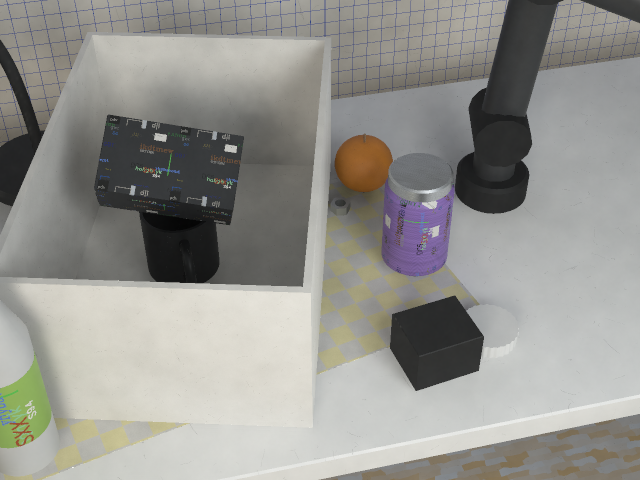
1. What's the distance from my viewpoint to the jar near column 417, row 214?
~38.0 inches.
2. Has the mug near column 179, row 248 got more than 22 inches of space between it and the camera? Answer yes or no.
Yes.
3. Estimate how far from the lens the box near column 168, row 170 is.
~36.3 inches.
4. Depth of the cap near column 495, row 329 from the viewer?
~37.6 inches.
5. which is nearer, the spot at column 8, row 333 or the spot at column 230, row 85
The spot at column 8, row 333.
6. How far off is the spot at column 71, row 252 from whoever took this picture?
~39.7 inches.
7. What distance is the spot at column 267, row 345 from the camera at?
~32.2 inches.
